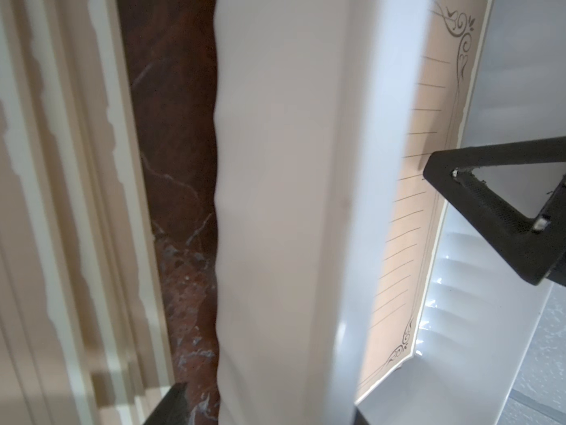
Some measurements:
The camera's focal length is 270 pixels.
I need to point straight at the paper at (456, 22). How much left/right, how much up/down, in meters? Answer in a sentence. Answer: The end effector points straight at the paper after shifting 0.112m right and 0.122m up.
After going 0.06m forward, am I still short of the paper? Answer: Yes
